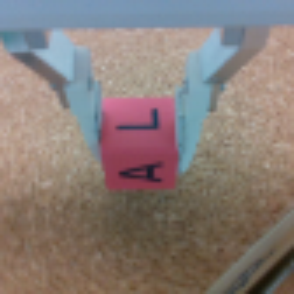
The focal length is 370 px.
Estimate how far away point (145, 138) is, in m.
0.171
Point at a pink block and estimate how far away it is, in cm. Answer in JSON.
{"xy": [138, 148], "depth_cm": 16.9}
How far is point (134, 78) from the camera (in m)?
0.279
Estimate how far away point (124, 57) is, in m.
0.294
